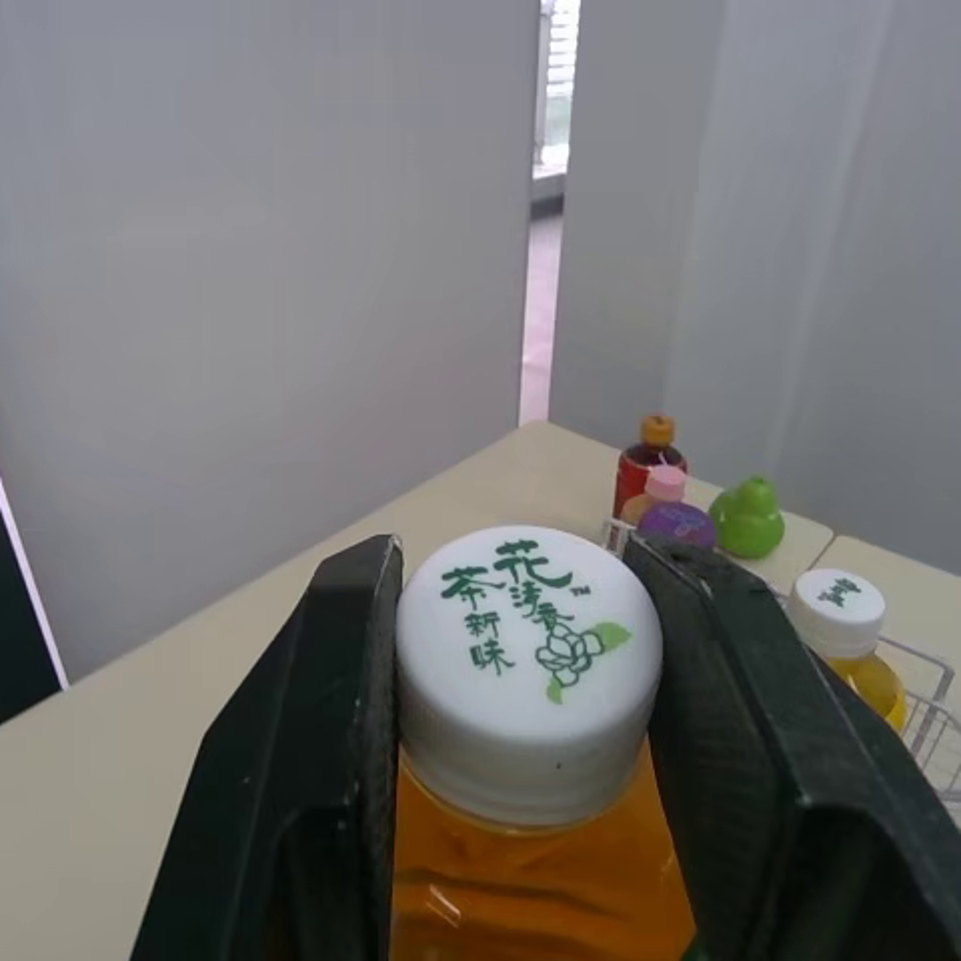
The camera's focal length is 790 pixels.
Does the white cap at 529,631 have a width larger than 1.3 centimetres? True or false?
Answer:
True
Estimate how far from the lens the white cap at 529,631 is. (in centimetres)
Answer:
Approximately 8.3 centimetres
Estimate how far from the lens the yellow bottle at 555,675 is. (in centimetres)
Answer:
Approximately 7.9 centimetres
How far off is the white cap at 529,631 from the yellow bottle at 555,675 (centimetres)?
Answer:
Approximately 0.6 centimetres
